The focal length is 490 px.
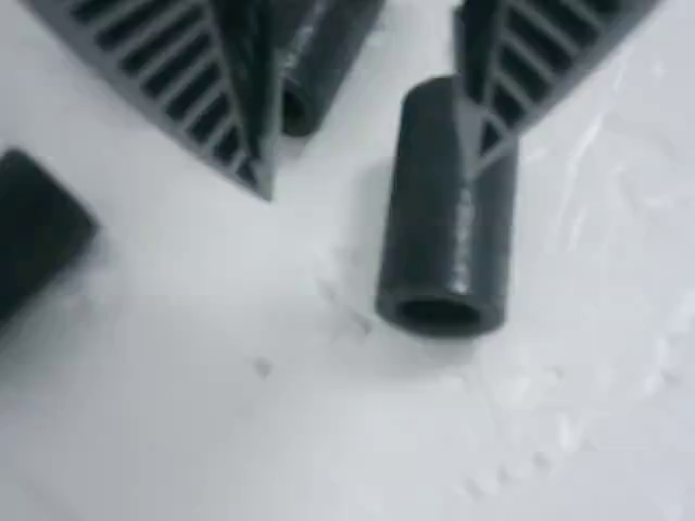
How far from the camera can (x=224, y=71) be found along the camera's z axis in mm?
70

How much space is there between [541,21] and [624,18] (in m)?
0.01

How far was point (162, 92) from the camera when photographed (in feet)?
0.23

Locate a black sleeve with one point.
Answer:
(445, 240)

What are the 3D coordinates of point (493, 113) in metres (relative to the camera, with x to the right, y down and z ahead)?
(0.025, -0.023, 0.082)

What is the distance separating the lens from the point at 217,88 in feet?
0.23

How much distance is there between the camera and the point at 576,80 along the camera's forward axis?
73 millimetres

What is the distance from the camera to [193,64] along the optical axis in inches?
2.65

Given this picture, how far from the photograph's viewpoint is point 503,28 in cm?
7.1

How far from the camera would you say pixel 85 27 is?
0.06m

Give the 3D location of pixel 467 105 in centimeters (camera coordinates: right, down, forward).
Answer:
(2.2, -2.6, 8.7)

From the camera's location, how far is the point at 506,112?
3.22 inches
